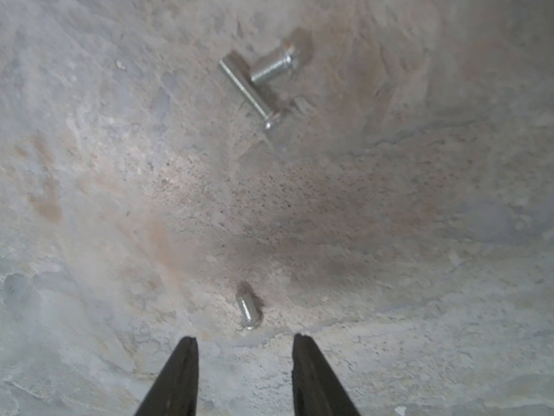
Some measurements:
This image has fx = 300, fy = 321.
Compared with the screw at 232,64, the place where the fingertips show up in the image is lower.
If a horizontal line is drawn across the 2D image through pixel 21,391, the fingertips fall above it.
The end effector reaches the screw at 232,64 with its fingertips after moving 0.4 cm left, 7.7 cm up and 2.6 cm forward.
